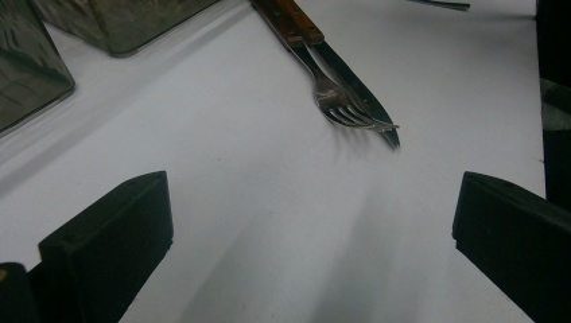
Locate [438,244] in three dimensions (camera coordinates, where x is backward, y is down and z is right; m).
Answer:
(-0.139, 0.039, 0.073)

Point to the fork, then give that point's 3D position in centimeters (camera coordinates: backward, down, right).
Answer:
[333, 101], at (-18.5, -3.8, 3.0)

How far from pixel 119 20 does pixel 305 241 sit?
0.171 metres

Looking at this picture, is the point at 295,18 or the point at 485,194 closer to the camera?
the point at 485,194

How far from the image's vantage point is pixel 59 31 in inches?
7.93

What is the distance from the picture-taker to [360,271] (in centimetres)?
12.7

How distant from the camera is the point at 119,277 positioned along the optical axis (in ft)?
0.204

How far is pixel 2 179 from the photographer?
5.23 inches

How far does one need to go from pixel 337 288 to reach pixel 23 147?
0.542 ft

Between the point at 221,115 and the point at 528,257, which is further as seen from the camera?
the point at 221,115

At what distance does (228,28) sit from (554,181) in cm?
24.0

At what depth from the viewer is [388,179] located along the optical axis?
15.9 cm

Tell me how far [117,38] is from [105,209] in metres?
0.162

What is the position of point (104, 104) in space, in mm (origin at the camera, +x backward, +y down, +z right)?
(-167, -33, -104)

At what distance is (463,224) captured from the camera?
8.3cm

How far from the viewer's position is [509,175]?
170mm

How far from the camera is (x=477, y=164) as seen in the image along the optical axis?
17.2cm

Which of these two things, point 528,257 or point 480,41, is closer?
point 528,257
